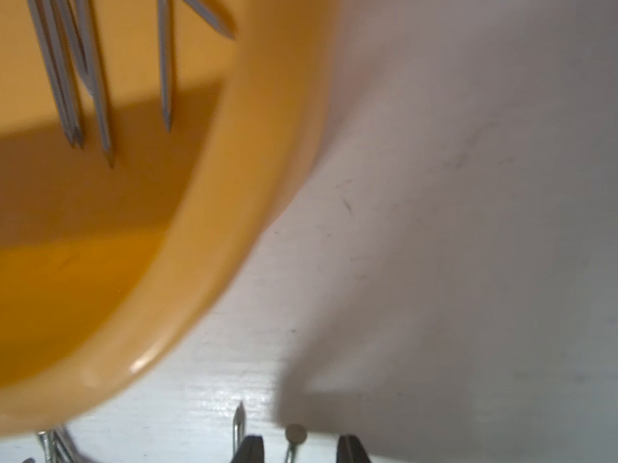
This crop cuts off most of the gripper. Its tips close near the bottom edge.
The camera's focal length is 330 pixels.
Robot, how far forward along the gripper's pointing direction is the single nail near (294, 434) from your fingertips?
Something like 0.8 cm.
